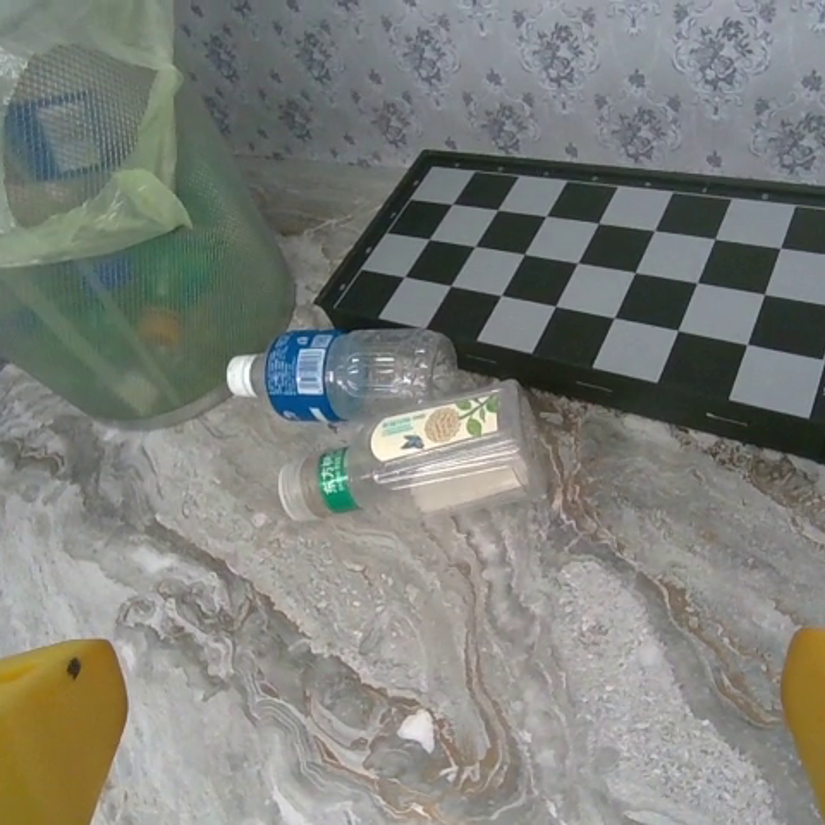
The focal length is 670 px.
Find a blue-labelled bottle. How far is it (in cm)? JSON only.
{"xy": [318, 373], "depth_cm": 43.6}
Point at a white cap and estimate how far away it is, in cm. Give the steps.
Position in the image: (293, 499)
Edges: (291, 463), (300, 519)
Apparent size = sqrt((300 - 291)^2 + (519 - 463)^2) = 57 px
Real size: about 3.6 cm
Distance from the camera = focal length * real size / apparent size = 670 * 3.6 / 57 = 42.3 cm
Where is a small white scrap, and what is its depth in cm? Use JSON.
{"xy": [418, 729], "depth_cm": 35.5}
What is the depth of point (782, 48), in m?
0.43
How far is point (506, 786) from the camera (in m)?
0.33
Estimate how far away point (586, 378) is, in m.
0.41
